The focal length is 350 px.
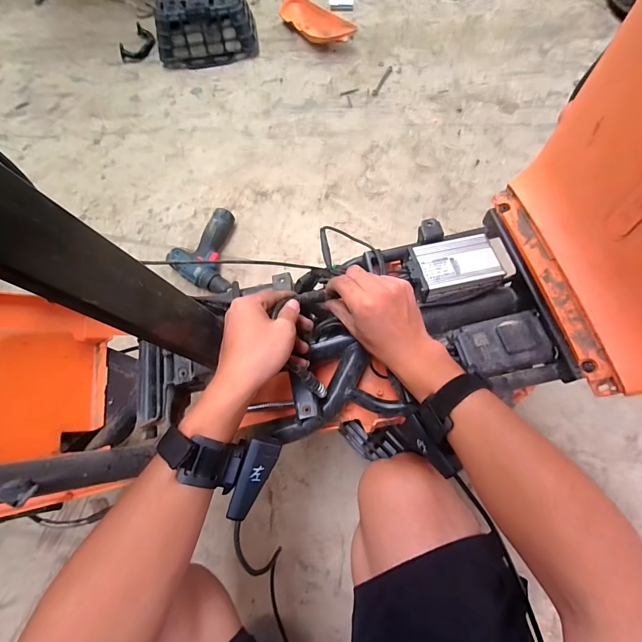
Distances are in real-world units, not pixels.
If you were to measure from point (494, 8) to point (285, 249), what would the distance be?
1.153 meters

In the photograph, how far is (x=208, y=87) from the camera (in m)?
1.103

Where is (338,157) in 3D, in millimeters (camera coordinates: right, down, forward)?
(48, -452, 965)

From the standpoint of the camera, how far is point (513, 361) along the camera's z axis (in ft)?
1.286

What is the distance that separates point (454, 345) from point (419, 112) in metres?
0.882

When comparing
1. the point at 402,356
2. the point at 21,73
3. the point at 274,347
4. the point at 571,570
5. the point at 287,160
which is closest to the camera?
the point at 571,570

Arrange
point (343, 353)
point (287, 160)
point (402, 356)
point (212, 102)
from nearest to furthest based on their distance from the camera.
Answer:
1. point (402, 356)
2. point (343, 353)
3. point (287, 160)
4. point (212, 102)

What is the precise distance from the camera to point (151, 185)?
978 millimetres

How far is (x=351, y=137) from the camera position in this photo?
991 mm

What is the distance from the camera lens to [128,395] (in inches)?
17.50

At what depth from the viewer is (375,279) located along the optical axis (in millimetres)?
374

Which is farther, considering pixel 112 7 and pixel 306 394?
pixel 112 7

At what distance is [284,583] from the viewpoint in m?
0.592

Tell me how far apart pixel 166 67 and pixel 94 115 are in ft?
0.947

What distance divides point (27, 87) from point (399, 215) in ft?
4.320

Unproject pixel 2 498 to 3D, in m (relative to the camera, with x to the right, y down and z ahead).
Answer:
(-0.250, 0.139, 0.273)

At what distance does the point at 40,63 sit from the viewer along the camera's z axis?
1207 mm

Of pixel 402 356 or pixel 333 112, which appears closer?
pixel 402 356

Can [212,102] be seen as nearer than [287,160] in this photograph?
No

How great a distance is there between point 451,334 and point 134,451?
0.377 meters

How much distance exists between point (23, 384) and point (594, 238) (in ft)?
2.059

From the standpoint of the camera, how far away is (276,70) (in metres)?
1.116

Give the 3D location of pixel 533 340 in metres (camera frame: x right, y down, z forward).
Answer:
(0.241, 0.022, 0.394)
